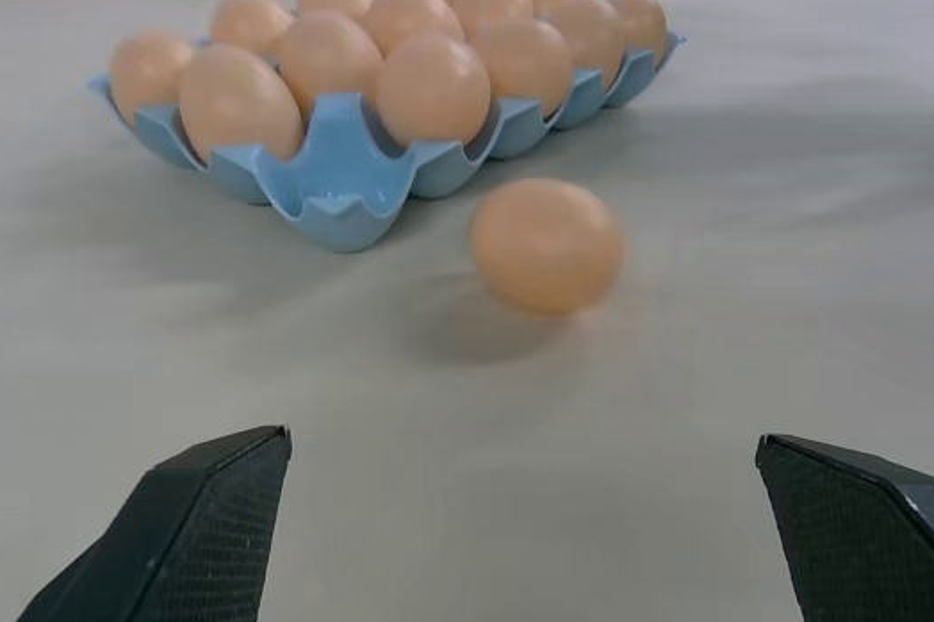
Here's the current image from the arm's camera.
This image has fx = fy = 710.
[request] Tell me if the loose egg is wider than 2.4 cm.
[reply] Yes
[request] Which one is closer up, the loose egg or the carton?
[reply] The loose egg
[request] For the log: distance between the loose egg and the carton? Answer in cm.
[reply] Roughly 8.9 cm
